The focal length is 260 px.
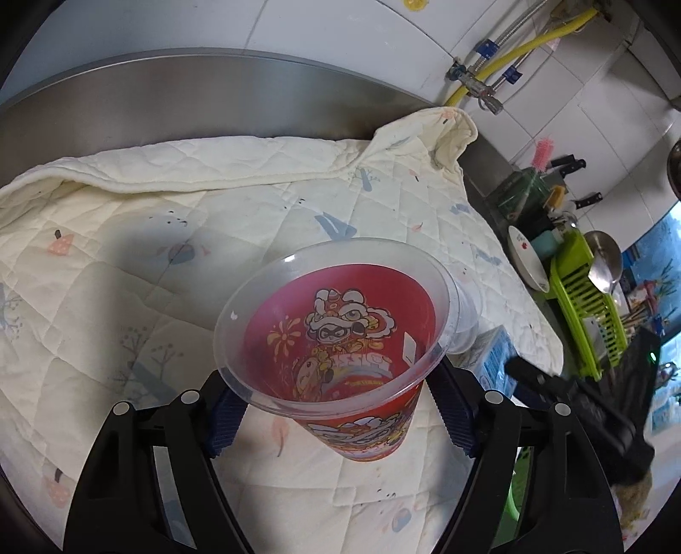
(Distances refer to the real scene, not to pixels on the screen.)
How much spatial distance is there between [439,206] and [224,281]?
351mm

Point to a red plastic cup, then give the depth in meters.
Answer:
(340, 340), 0.140 meters

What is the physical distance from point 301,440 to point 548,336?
0.504 m

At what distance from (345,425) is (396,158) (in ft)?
1.403

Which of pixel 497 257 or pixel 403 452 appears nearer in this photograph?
pixel 403 452

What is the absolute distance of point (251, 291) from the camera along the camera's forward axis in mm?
119

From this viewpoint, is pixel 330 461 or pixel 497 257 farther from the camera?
pixel 497 257

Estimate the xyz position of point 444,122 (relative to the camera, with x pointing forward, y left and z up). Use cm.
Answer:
(38.9, -18.3, 27.4)

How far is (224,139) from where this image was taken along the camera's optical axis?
8.44 inches

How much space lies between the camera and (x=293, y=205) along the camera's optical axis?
24.6cm

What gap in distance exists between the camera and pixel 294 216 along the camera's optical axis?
9.39 inches

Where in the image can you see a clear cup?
(467, 314)

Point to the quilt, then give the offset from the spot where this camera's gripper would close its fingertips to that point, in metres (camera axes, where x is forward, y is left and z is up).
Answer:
(170,222), offset (0.042, 0.135, 0.076)

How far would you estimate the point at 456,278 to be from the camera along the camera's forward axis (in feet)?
1.050

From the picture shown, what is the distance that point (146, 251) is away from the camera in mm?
152

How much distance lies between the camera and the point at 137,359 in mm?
118

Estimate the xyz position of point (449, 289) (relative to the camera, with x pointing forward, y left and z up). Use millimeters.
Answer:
(96, -41, -6)

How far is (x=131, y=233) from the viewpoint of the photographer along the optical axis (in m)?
0.150

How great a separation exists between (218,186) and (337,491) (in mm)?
259

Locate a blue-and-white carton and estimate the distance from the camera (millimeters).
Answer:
[495,353], 218 millimeters

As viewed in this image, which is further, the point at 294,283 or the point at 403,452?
the point at 403,452
